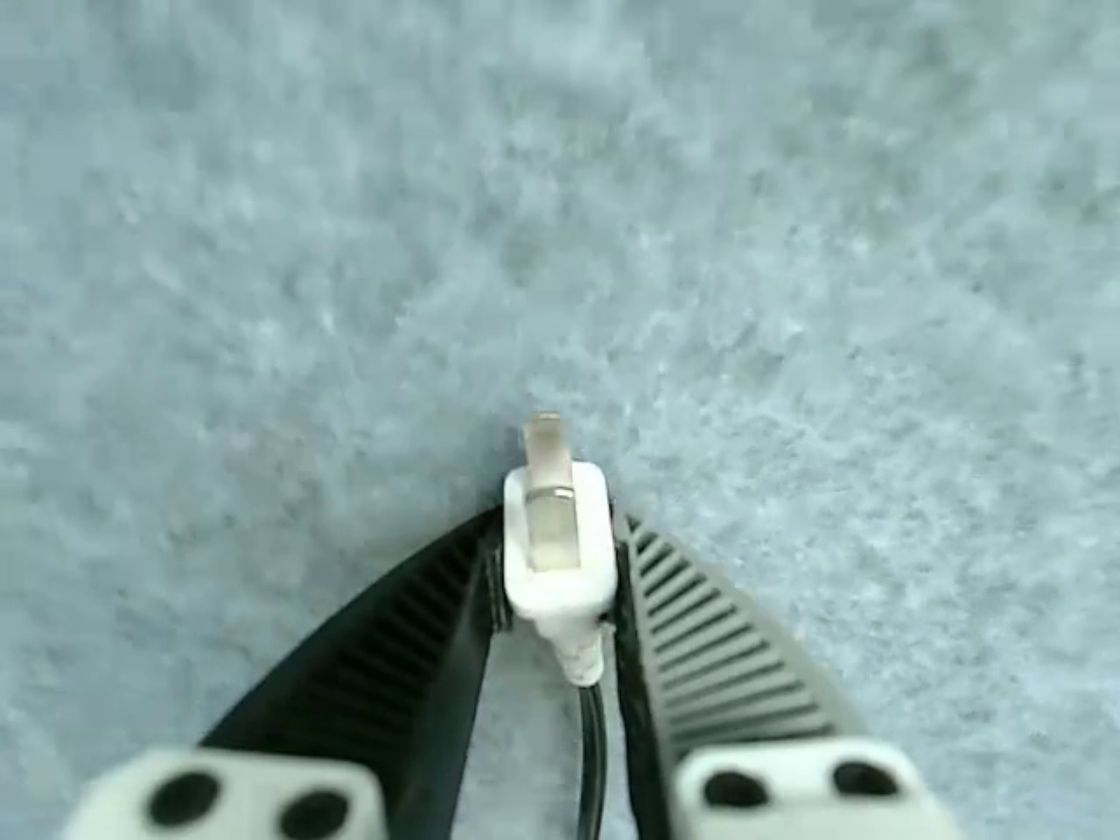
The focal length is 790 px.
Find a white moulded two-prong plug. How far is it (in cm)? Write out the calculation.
Position in the image: (555, 524)
Opposite edges: (504, 550), (613, 550)
Size in the image = 613 − 504 = 109 px
Actual size ≈ 1.5 cm
Depth = focal length × actual size ÷ size in the image = 790 × 1.5 ÷ 109 = 10.9 cm
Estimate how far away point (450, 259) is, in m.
0.100
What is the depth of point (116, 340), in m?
0.108
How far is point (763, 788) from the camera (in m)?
0.074
